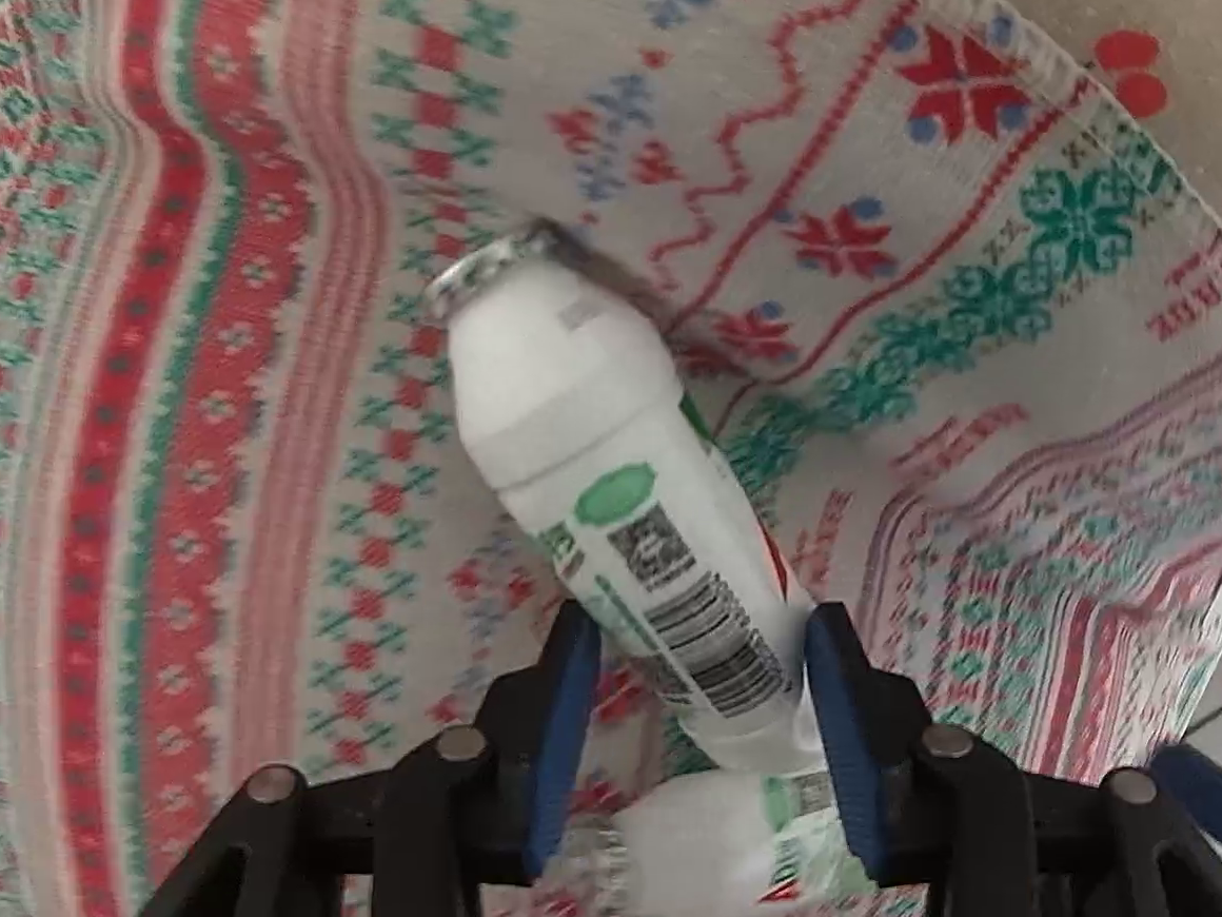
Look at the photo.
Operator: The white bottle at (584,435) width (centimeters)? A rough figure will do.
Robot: 4 cm
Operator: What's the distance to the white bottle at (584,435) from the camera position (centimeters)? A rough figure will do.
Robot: 10 cm
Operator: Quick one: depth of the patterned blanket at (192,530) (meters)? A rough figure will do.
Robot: 0.12 m
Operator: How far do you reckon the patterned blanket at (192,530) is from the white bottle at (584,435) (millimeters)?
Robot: 103 mm
